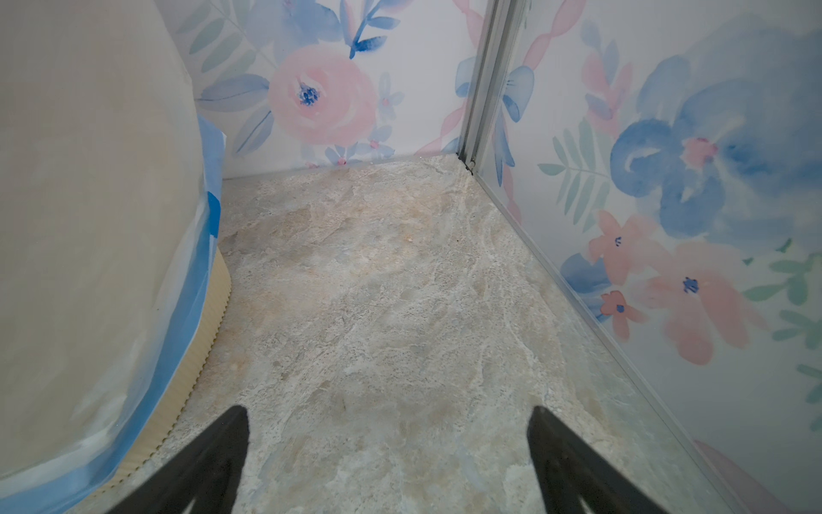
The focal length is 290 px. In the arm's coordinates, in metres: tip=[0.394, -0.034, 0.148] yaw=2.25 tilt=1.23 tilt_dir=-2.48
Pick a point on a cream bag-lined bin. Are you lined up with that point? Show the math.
Cream bag-lined bin: at (89, 223)
Going straight down, the gripper lands at: (388, 490)
Gap right in the picture ~ -0.128 m
Gap up in the picture ~ 0.062 m
Picture right, in the arm's axes = (cos(yaw), sin(yaw)) = (cos(2.25), sin(2.25)) = (-0.628, 0.778)
Picture up, in the arm's axes = (-sin(yaw), cos(yaw)) = (-0.778, -0.628)
Move = gap right * picture right + gap up * picture up = -0.128 * (-0.628, 0.778) + 0.062 * (-0.778, -0.628) = (0.032, -0.139) m
Goal = tip + move = (0.394, -0.034) + (0.032, -0.139) = (0.426, -0.173) m
Distance to move = sqrt(0.032**2 + (-0.139)**2) = 0.143 m
Lined up (within 0.02 m)? 0.143 >= 0.02, so no
